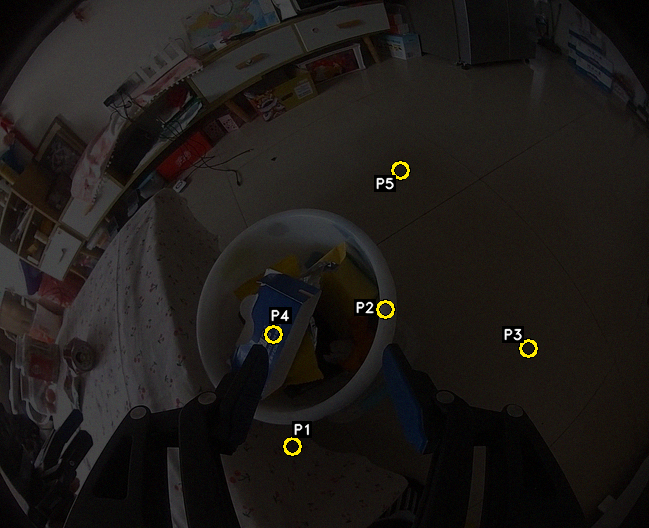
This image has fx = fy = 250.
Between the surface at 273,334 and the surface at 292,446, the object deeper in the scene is the surface at 292,446.
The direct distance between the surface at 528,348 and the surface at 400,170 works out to 0.534 metres.
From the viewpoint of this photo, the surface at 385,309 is 0.171 metres away.
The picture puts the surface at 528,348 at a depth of 0.366 metres.
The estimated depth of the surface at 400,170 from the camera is 0.601 metres.
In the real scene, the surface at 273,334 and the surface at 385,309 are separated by 0.090 metres, point to point.
